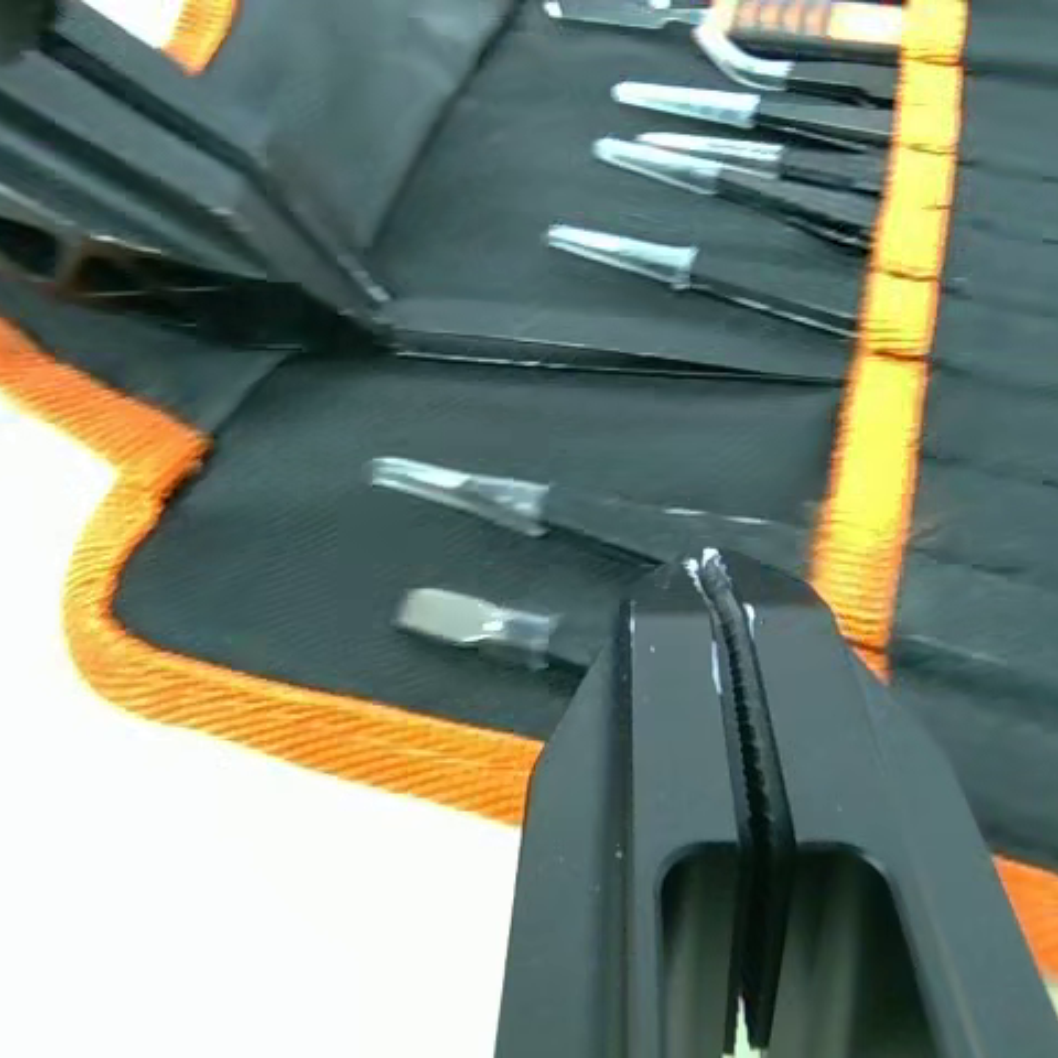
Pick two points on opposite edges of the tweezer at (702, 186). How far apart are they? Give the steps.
Actual size ≈ 4.8 cm
Edge pixels: (610, 164), (874, 227)
Apparent size = √((874 − 610)² + (227 − 164)²) = 271 px
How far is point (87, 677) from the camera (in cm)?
10.9
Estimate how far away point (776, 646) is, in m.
0.073
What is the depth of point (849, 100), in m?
0.156
